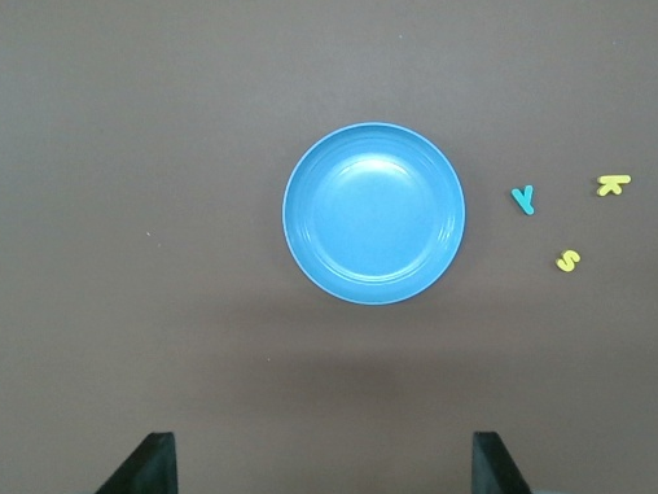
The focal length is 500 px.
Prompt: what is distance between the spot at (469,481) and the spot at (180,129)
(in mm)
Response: 540

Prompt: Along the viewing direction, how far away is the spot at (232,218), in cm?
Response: 58.1

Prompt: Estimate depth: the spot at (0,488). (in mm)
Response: 654

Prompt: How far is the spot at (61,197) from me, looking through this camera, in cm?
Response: 59.4

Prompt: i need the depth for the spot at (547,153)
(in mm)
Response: 542

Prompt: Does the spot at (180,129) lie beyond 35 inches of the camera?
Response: no

